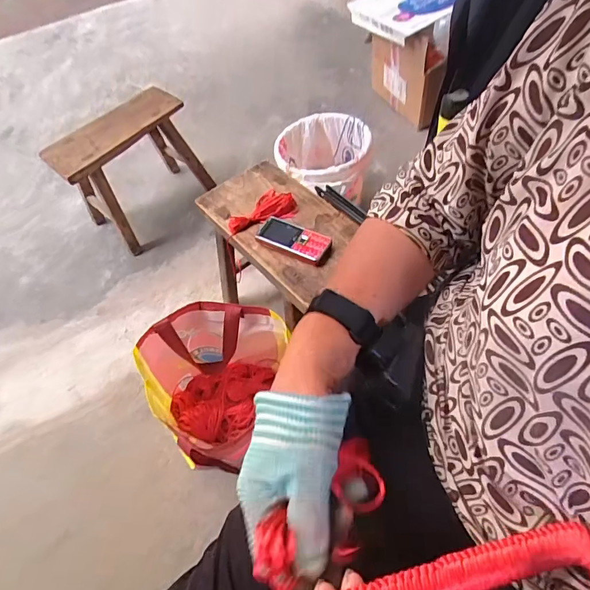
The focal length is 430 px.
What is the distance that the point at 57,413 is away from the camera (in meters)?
0.932

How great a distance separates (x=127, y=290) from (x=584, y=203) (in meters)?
1.068

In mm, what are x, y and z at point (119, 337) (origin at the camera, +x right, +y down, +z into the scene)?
(-423, 103, 1027)

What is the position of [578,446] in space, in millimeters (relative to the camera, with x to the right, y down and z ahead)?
(157, 84, 237)

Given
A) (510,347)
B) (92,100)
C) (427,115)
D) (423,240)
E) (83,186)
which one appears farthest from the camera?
(92,100)

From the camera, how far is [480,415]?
0.929 ft

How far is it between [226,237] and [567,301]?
2.022ft

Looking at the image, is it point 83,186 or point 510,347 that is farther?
point 83,186

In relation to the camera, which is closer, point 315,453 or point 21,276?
point 315,453

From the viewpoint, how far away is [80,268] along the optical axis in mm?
1178

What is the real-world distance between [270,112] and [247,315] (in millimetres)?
863

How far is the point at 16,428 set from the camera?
927 mm

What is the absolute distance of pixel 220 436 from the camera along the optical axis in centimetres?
81.3

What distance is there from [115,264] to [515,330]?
3.631 ft

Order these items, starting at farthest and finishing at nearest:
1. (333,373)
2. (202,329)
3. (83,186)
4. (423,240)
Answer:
(83,186)
(202,329)
(423,240)
(333,373)

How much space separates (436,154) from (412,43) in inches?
34.24

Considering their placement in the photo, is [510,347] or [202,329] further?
[202,329]

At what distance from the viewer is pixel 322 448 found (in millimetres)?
272

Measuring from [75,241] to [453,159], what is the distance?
1.164 m

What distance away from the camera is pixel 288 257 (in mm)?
700

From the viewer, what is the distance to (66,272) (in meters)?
1.177

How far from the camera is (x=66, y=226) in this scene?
1316 mm

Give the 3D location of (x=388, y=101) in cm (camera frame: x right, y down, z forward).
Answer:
(27.9, -57.5, 126.7)
